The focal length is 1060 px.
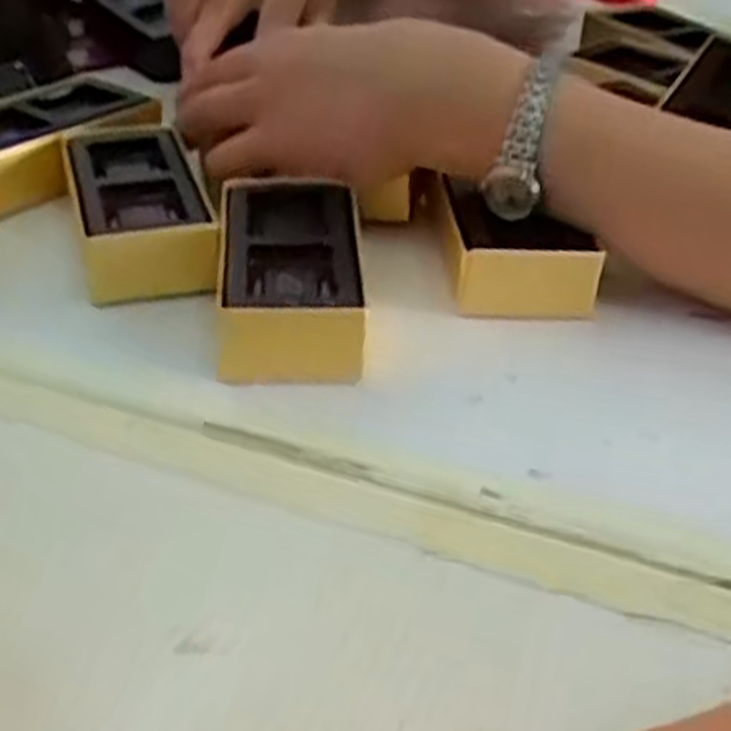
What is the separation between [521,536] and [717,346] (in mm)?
153

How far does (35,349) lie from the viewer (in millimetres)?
406

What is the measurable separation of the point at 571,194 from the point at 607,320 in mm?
53

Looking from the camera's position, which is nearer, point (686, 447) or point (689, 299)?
point (686, 447)

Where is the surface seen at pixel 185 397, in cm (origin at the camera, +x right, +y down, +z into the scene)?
(-6.6, 1.2, 38.1)

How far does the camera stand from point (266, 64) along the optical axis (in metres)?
0.479

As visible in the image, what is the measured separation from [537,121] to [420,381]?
0.389 ft

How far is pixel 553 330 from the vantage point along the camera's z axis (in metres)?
0.438

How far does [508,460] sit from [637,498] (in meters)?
0.043

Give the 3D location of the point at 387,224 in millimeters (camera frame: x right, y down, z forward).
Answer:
(10, -65, 499)

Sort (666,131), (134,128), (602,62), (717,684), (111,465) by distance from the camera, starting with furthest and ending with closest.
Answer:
(602,62) → (134,128) → (666,131) → (111,465) → (717,684)

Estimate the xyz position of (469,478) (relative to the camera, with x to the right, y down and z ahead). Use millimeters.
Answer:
(34, 38, 351)

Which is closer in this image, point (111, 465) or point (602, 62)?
point (111, 465)

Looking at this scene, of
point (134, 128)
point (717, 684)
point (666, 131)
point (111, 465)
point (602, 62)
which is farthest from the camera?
point (602, 62)

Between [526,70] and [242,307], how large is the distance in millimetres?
161

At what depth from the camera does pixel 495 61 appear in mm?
445

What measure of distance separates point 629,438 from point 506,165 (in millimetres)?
129

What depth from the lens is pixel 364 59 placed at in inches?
17.91

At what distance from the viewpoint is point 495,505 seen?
0.344 metres

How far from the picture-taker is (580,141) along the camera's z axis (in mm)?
428

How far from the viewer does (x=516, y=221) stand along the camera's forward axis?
0.451 m

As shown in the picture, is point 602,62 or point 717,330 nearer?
point 717,330

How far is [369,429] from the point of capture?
0.369 meters
